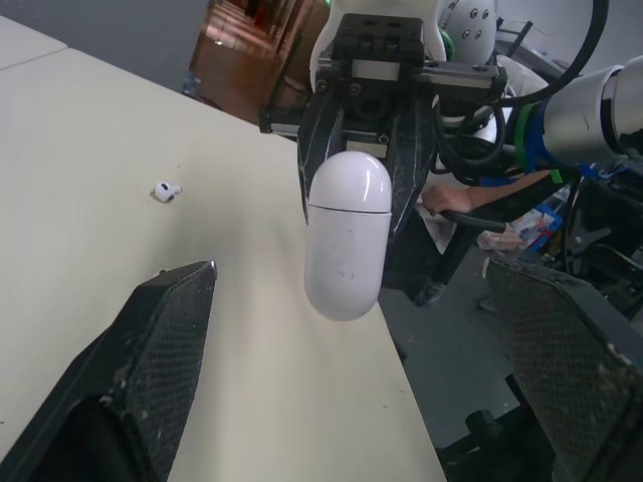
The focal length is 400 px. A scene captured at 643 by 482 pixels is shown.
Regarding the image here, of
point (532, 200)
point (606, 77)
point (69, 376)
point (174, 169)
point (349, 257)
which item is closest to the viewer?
point (69, 376)

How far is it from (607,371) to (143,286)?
0.083 meters

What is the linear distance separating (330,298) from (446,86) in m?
0.105

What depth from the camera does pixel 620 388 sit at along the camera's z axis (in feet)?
0.192

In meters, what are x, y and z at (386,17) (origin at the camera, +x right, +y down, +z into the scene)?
(0.026, -0.093, 0.163)

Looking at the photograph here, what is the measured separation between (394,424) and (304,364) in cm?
7.0

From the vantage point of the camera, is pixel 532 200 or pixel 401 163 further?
pixel 532 200

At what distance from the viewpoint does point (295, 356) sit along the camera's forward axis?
0.263m

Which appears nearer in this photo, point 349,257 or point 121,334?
point 121,334

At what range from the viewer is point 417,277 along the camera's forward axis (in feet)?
3.287

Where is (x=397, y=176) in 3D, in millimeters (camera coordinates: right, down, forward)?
(24, -21, 131)

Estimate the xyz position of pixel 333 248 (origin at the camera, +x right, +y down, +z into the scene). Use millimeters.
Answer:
(3, 2, 101)

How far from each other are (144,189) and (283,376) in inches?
7.87

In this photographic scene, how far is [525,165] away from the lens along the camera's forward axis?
30.7 centimetres

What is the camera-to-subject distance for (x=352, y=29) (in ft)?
0.530

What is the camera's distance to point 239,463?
0.628ft

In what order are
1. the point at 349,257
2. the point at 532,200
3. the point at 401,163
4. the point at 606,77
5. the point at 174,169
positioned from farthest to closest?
the point at 532,200
the point at 174,169
the point at 606,77
the point at 401,163
the point at 349,257

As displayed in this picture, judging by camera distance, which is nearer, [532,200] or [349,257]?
[349,257]

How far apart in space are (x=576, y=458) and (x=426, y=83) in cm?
13.5

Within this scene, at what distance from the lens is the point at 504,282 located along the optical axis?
0.093 meters

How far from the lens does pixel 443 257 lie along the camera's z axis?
3.290 feet

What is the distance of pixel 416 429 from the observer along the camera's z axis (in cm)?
26.2
